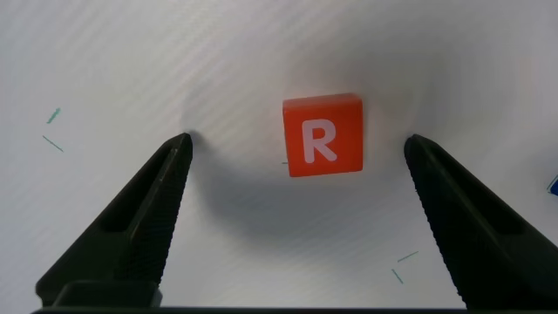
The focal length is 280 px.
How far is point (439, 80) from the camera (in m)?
0.104
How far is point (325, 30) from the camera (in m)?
0.099
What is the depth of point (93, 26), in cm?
10.3
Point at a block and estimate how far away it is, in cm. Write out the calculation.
Position in the image: (323, 119)
Endpoints: (285, 138), (363, 131)
Apparent size = sqrt((363 - 285)**2 + (138 - 131)**2) = 78 px
Real size ~ 2.8 cm
Distance = focal length * real size / apparent size = 280 * 2.8 / 78 = 10.1 cm
